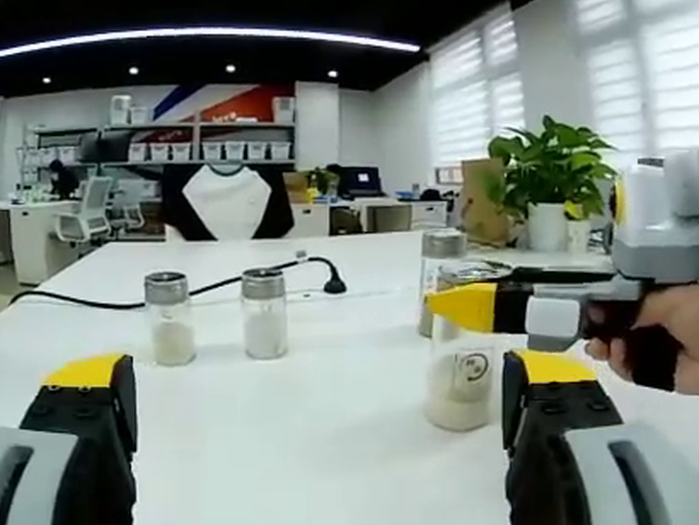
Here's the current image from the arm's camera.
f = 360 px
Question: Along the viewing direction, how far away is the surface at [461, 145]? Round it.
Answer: 364 centimetres.

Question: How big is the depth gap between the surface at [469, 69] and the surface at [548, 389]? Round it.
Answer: 317 centimetres.

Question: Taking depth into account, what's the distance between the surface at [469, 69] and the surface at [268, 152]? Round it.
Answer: 293 centimetres.

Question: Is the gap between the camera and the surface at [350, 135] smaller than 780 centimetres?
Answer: Yes.

